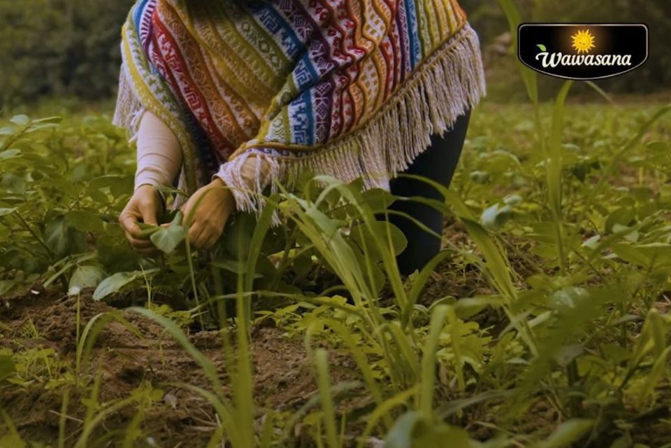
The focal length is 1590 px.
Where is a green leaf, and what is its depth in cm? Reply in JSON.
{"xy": [114, 284], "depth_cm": 320.7}
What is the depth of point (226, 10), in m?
3.553
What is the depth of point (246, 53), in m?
3.563
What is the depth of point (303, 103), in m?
3.436
